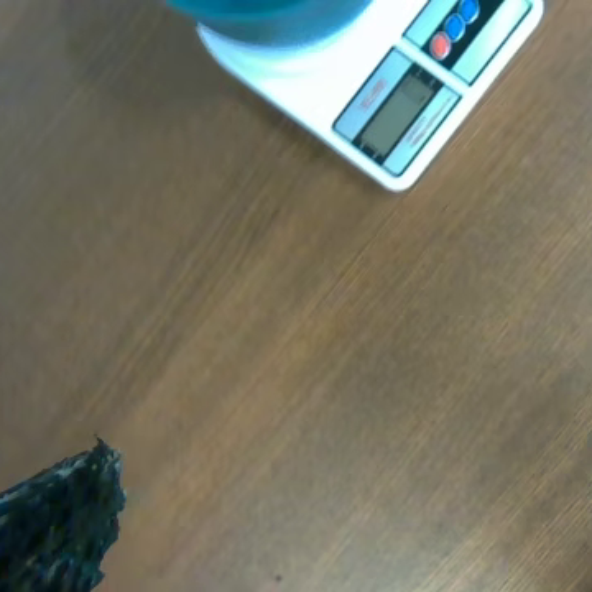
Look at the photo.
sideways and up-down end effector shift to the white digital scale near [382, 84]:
Right: 0 cm, up: 4 cm
